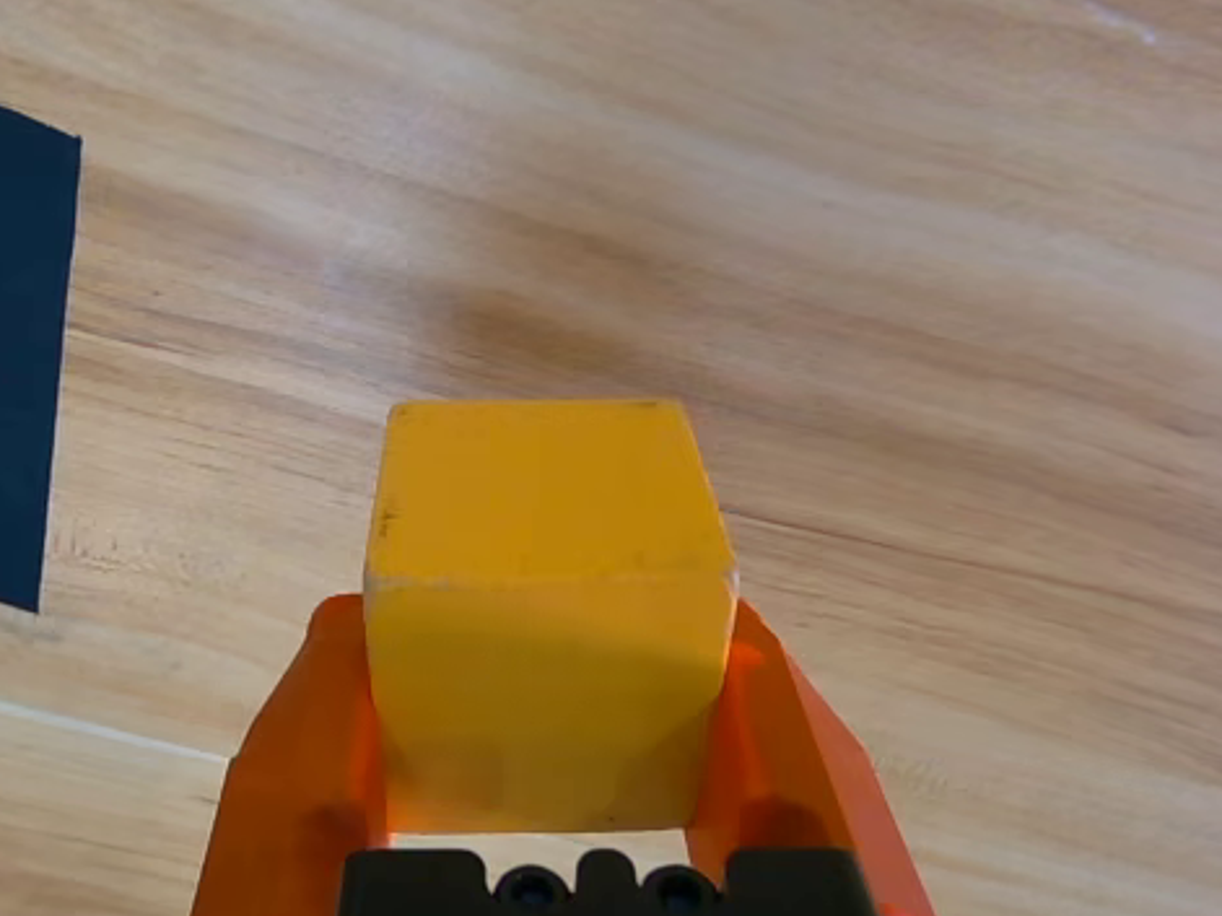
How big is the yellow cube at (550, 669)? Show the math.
Real size ≈ 5.4 cm
Edges: (550, 403), (550, 829)
Size in the image = 829 − 403 = 426 px
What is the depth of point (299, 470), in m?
0.206
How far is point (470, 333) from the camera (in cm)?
19.1
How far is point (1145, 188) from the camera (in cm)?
17.3
